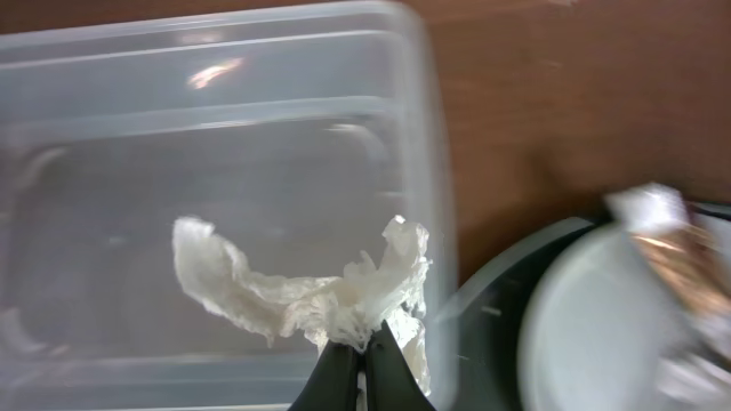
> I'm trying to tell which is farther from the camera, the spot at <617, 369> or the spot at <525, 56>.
The spot at <525, 56>.
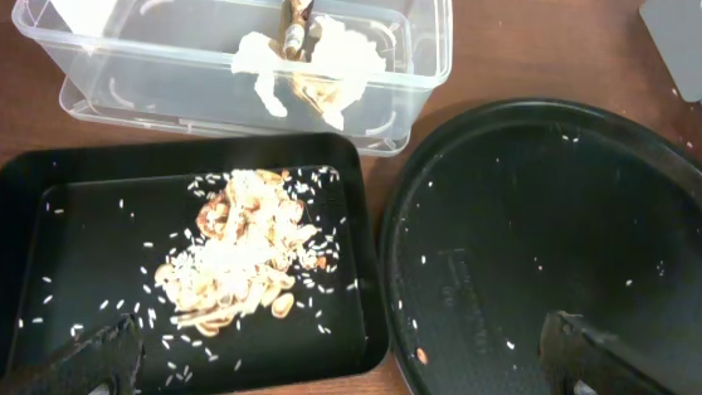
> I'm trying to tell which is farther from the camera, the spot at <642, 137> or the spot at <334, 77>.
The spot at <642, 137>.
